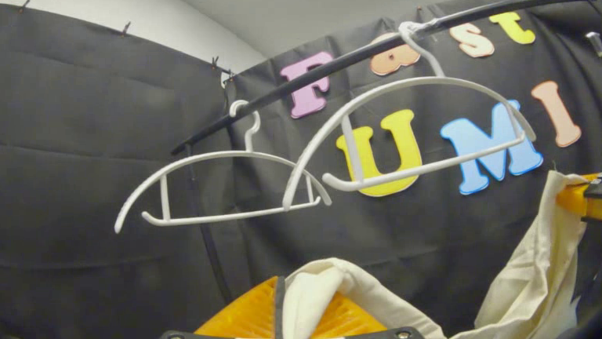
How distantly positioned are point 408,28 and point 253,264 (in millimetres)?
1081

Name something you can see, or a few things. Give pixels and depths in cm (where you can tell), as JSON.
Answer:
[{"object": "cream garment", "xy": [530, 304]}, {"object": "black rail", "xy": [382, 47], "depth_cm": 31.4}]

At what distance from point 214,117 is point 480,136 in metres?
1.265

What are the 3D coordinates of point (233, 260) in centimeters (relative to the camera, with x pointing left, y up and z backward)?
(27.0, -43.2, -94.2)

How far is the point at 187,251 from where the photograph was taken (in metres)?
0.834

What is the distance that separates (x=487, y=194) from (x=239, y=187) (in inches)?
39.62

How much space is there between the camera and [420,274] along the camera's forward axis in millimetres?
719

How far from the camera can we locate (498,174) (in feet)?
2.143

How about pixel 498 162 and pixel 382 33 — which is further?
pixel 382 33

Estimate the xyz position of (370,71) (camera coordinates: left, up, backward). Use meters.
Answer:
(-0.322, 0.494, -1.025)

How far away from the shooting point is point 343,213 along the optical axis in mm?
904

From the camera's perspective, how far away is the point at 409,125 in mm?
873

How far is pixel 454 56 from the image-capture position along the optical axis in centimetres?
83.6

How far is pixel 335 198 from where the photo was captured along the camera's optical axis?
3.063 feet

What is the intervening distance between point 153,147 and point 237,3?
209.2cm

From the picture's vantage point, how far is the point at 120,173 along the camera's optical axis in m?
0.707

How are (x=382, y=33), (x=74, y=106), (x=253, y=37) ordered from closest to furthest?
(x=74, y=106)
(x=382, y=33)
(x=253, y=37)

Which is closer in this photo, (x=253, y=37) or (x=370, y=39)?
(x=370, y=39)
